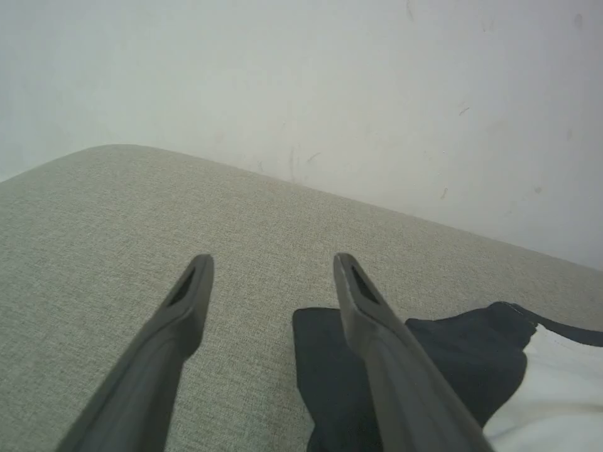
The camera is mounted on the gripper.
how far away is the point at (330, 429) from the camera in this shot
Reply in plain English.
Somewhere near 6.3 in.
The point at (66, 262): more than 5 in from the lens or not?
Yes
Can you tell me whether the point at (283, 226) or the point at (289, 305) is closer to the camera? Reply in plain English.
Closer: the point at (289, 305)
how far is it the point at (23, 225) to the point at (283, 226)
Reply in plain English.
My estimate is 9.2 in.
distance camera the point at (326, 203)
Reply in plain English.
Roughly 15.8 in.
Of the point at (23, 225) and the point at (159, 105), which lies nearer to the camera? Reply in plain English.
The point at (23, 225) is the nearer one.
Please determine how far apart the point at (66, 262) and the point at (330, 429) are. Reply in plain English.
Approximately 8.7 in.
